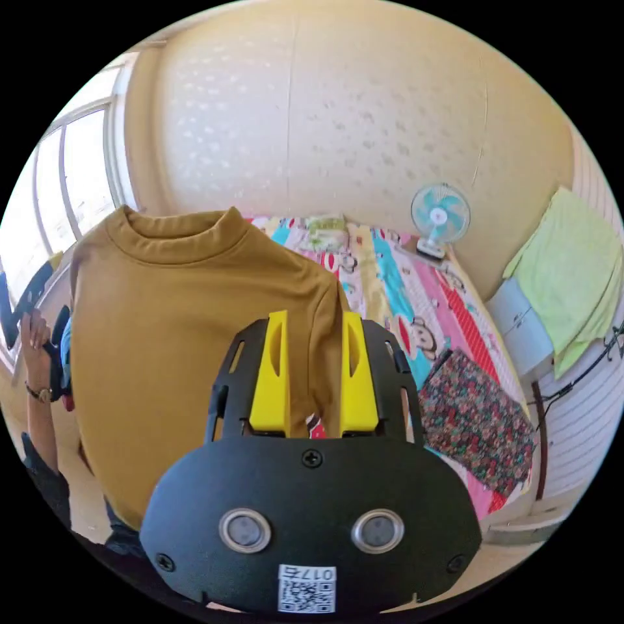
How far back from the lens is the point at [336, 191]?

about 47.1 inches

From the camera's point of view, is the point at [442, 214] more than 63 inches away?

no

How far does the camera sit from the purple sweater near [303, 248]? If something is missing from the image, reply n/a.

n/a

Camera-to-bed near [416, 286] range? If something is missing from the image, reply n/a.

about 33.9 inches

